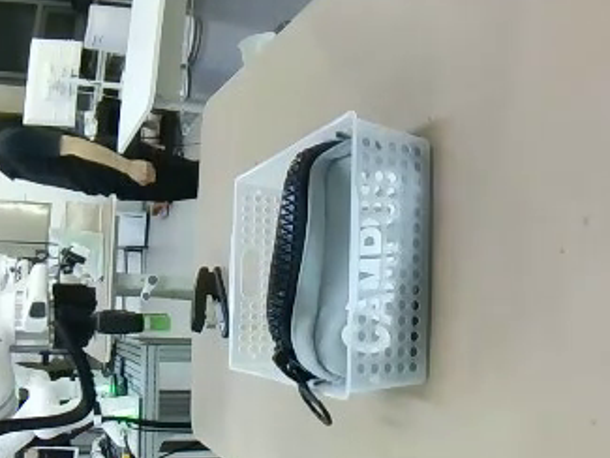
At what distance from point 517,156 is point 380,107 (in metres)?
0.24

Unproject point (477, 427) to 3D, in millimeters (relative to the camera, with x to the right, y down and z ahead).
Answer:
(134, 149, 498)

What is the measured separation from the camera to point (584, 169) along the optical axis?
0.39 metres

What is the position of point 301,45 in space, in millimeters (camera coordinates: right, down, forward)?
(-4, -251, 916)

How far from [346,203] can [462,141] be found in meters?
0.10

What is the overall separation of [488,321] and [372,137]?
0.528 feet

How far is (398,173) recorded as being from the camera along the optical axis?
0.53m

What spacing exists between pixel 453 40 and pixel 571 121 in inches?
6.65

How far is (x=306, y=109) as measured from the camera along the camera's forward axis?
89.7cm

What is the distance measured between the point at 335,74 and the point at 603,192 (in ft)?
1.56

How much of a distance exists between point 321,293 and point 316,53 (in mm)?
423

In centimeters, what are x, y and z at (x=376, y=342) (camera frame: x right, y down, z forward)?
(5.3, 8.3, 49.9)

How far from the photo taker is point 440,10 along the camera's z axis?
555 millimetres

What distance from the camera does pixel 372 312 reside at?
0.50m

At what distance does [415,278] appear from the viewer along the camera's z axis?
53.8 centimetres

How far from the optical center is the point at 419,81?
0.59 m

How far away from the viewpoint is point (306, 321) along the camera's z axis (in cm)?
53.3

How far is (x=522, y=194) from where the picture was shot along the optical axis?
449 millimetres
